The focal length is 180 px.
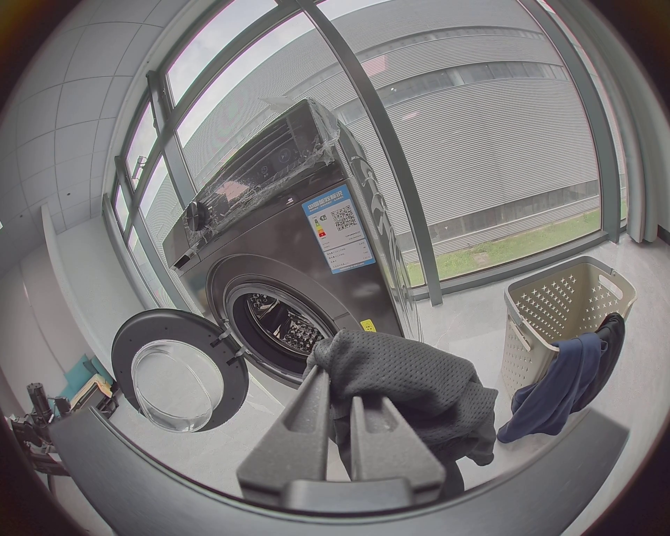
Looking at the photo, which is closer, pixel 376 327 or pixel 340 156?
pixel 340 156

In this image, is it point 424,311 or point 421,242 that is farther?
point 424,311

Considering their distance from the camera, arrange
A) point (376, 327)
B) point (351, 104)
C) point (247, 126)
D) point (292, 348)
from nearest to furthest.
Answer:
point (376, 327) < point (292, 348) < point (351, 104) < point (247, 126)

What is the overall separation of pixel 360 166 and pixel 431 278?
2.570 ft

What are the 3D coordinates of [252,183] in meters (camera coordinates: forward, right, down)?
(0.235, -0.120, -0.123)

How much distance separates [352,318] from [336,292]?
0.057 m

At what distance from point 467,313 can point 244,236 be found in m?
0.998

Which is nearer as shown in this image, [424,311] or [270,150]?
[270,150]

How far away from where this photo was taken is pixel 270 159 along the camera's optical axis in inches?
8.43

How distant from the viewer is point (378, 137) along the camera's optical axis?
0.729 meters

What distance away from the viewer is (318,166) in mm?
203

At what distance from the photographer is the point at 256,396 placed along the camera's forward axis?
2.655 ft

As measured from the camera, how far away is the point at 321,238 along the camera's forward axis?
0.821ft

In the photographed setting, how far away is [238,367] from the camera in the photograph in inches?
18.77

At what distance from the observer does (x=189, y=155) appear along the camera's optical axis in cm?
109.0

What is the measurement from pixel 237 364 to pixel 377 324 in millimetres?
463

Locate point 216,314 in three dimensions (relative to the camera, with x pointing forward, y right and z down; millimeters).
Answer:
(476, -359, 141)

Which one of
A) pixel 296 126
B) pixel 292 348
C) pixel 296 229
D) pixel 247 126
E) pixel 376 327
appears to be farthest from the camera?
pixel 247 126

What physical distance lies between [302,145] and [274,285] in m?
0.247

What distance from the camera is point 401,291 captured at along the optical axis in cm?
32.4

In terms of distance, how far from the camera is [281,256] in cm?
28.7

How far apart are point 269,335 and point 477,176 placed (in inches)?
47.25

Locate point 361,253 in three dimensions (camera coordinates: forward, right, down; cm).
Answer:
(24.3, 3.6, -1.9)
